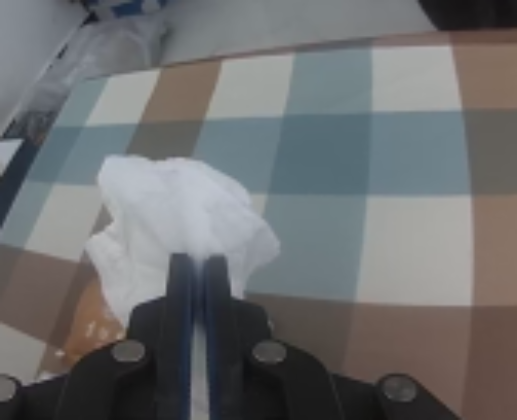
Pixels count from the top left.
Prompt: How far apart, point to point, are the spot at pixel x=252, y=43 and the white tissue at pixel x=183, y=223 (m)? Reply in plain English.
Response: About 1.000m apart.

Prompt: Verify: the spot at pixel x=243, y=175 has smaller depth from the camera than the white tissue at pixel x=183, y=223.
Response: Nope

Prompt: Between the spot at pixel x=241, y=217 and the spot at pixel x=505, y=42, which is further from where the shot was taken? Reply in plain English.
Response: The spot at pixel x=505, y=42 is further.

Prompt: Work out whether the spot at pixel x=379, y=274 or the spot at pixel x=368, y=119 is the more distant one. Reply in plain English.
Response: That would be the spot at pixel x=368, y=119.

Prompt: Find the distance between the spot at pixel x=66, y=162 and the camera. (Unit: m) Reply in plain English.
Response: Looks like 0.331m.

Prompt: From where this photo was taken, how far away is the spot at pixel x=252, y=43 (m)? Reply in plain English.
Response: The spot at pixel x=252, y=43 sits about 1.028m away.

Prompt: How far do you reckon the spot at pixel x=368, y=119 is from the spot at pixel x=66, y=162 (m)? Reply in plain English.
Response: I'd say 0.247m.

